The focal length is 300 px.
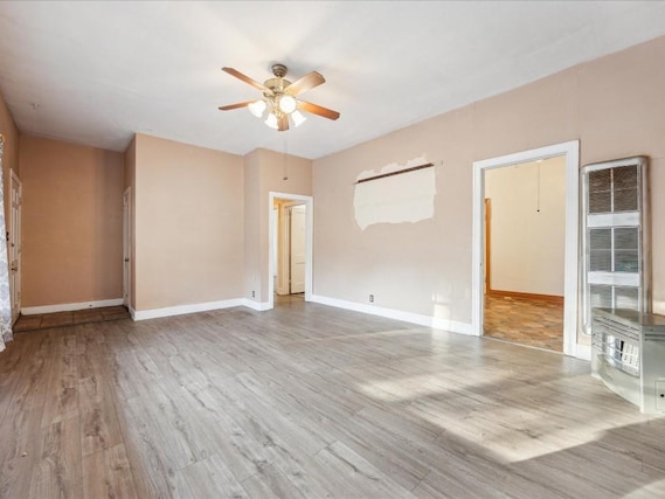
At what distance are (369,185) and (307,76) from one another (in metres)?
2.71

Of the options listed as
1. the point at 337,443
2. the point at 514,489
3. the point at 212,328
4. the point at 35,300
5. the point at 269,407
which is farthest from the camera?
the point at 35,300

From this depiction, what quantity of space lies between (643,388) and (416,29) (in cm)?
318

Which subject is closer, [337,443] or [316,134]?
[337,443]

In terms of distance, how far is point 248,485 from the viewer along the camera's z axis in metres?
1.45

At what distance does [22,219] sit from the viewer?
15.8ft

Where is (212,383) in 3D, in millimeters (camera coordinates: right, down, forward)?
(-1022, 1143, 2531)

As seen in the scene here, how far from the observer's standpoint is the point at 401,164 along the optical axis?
4596 millimetres

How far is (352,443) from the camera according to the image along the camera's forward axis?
69.2 inches

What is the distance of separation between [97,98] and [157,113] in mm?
621

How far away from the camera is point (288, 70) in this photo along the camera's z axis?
2996mm

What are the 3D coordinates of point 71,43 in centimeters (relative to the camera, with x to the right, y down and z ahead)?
(-228, -180, 261)

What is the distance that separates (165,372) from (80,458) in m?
1.14

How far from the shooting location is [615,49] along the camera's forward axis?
8.90ft

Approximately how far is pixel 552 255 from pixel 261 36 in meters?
6.54

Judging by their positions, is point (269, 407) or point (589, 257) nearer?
point (269, 407)

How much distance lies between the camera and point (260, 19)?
7.63ft

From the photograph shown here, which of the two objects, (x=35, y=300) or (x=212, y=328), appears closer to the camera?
(x=212, y=328)

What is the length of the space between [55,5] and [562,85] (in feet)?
14.8

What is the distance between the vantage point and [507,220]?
22.2ft

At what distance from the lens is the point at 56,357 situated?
10.3 ft

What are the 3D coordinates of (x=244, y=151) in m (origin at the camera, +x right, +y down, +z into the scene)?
(-1.64, -1.83, 5.57)

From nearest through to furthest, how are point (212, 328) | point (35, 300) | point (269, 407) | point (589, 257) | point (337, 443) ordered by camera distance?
1. point (337, 443)
2. point (269, 407)
3. point (589, 257)
4. point (212, 328)
5. point (35, 300)
